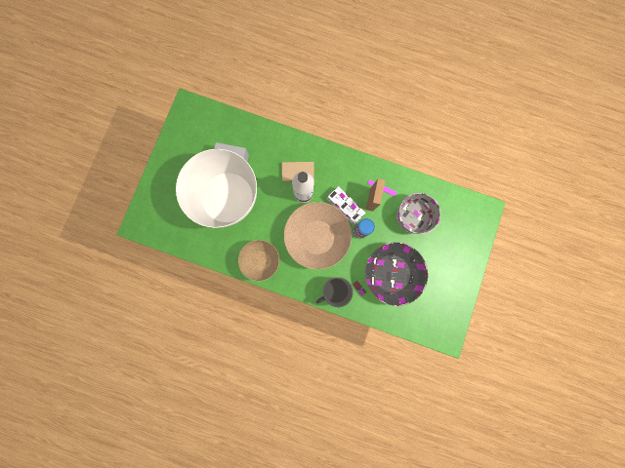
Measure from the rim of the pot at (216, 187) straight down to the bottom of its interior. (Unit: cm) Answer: 14.3
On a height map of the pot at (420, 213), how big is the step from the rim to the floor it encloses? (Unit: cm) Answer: 7.2
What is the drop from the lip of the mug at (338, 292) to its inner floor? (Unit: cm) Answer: 8.3
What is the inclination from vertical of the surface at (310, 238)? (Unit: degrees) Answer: 90
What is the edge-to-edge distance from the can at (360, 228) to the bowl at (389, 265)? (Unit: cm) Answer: 5.3
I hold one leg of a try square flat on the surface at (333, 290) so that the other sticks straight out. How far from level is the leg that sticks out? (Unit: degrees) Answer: 90
